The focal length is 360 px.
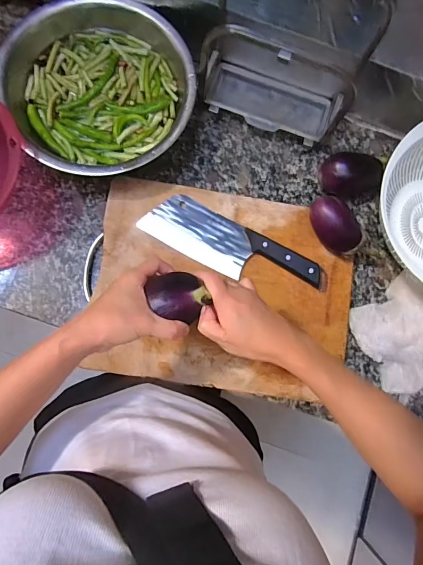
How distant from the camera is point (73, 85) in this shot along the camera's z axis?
54.4cm

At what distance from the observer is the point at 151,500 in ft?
0.797

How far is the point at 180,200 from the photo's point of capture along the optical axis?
55.3 cm

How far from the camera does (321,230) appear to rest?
53.3 cm

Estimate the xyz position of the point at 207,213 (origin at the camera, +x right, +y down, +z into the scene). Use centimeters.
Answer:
(-0.7, -10.6, 55.3)

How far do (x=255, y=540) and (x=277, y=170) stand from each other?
51.8 cm

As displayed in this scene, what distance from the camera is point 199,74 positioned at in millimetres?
532

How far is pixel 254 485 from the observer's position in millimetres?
260

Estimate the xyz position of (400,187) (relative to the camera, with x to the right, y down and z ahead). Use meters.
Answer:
(0.308, -0.154, 0.585)

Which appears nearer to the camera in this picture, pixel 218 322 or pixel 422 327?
pixel 218 322

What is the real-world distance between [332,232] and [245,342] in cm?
25.3

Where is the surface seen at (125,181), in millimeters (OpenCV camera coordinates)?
(-134, -158, 562)

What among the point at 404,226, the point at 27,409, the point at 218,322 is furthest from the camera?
the point at 404,226

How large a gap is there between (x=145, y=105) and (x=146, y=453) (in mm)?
482

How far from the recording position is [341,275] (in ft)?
1.845

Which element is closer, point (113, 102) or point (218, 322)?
point (218, 322)

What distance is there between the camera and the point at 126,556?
0.203 m

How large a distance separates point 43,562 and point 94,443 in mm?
163

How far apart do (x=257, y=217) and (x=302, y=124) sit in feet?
0.574

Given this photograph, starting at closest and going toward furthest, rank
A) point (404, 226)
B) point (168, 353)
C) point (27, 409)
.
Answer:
point (27, 409) → point (168, 353) → point (404, 226)

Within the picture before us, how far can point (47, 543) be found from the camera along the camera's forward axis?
0.195 metres

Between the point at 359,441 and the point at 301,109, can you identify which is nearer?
the point at 359,441

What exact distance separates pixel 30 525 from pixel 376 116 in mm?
704
